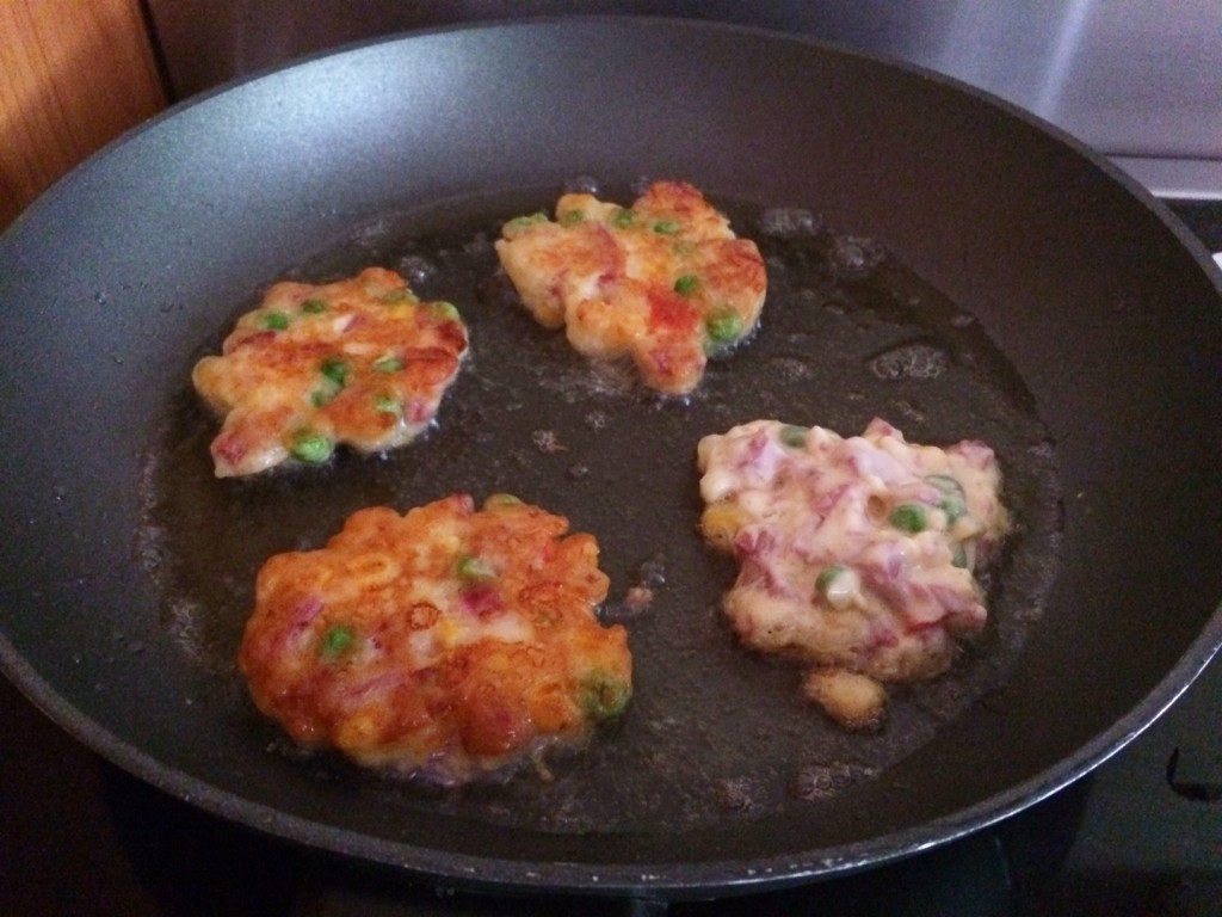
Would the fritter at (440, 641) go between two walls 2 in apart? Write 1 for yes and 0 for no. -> 0
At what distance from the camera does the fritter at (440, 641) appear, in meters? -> 0.377
